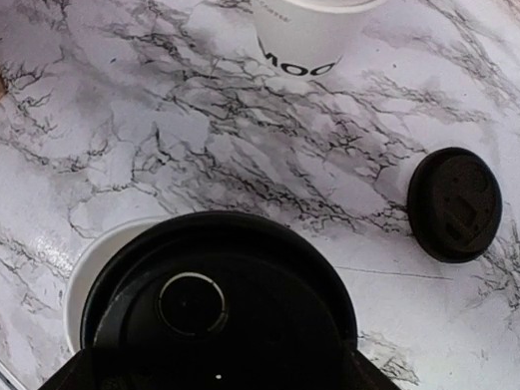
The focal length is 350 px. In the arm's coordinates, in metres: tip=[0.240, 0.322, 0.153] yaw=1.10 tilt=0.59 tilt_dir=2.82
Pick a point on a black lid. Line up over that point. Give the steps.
Black lid: pixel (454, 201)
Where the gripper would land: (216, 369)
Error right in the picture ≈ 0.161 m
Error up in the picture ≈ 0.058 m
Picture right, in the arm's axes = (cos(yaw), sin(yaw)) = (cos(1.10), sin(1.10)) = (0.454, 0.891)
Picture up, in the arm's axes = (-sin(yaw), cos(yaw)) = (-0.891, 0.454)
Move = error right × picture right + error up × picture up = 0.161 × (0.454, 0.891) + 0.058 × (-0.891, 0.454) = (0.021, 0.170) m
Target = tip + move = (0.240, 0.322) + (0.021, 0.170) = (0.261, 0.492) m
Distance to move = √(0.021² + 0.170²) = 0.171 m
Lined up before the move (within 0.02 m)? 0.171 ≥ 0.02, so no
